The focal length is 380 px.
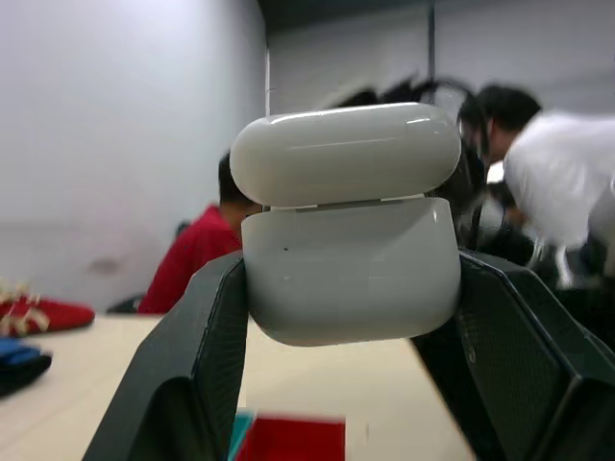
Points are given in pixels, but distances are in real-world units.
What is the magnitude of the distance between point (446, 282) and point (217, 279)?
2.05 inches

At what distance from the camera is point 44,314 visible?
30.16 inches

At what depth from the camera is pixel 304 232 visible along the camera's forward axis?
91 millimetres

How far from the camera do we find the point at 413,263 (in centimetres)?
8.8

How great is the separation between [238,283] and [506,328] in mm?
57

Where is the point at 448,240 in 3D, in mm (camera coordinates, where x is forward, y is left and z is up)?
(91, -34, -1)

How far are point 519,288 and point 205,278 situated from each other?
0.211ft

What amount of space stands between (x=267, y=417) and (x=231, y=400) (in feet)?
0.831

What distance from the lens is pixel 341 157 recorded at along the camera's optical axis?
8.4 centimetres

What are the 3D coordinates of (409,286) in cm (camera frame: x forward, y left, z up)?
(8.7, -2.4, -1.2)

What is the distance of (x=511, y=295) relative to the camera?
7.1 cm

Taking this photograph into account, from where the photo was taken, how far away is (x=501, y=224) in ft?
1.051

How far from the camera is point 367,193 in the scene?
8.9 centimetres

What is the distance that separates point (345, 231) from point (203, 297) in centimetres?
3.6

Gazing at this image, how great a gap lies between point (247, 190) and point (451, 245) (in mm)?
51

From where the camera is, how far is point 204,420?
0.063 m

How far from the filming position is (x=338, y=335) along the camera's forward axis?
0.294 feet

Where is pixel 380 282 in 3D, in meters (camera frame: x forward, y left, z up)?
(0.088, -0.017, -0.011)
